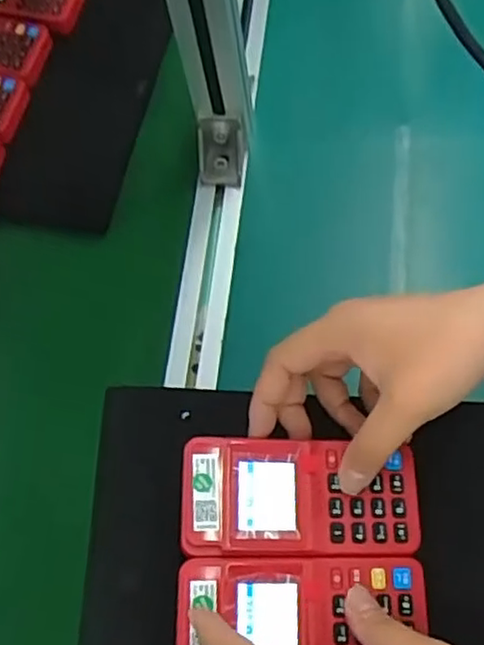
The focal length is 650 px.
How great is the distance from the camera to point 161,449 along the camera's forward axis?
35.3cm

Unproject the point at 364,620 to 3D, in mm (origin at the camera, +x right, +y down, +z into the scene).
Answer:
(56, 138, 280)

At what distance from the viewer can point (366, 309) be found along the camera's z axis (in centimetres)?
31.6

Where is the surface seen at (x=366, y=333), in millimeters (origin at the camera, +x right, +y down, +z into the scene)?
(60, 7, 310)

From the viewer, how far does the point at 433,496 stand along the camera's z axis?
0.36 metres

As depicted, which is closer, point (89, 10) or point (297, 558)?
point (297, 558)

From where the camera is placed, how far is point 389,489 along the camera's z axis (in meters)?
0.33

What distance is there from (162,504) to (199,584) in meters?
0.06

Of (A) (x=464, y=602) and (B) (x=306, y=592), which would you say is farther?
(A) (x=464, y=602)

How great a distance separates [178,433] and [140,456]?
2.4 centimetres

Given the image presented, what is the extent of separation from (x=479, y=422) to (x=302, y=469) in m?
0.12

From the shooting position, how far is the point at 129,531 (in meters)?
0.33

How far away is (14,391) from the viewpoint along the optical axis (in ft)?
2.77

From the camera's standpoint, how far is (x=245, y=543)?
0.31 m

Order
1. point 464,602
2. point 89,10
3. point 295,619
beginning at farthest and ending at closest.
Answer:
point 89,10 > point 464,602 > point 295,619

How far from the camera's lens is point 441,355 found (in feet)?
0.97

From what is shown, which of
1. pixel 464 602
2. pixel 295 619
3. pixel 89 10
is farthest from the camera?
pixel 89 10

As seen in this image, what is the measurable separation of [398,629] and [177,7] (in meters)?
0.44

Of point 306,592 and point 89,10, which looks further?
point 89,10

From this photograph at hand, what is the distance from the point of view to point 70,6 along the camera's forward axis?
0.68 metres

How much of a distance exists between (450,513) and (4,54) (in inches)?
21.82

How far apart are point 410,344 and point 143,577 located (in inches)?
6.98

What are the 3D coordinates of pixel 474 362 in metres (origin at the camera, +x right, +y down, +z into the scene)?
(0.109, 0.020, 0.295)
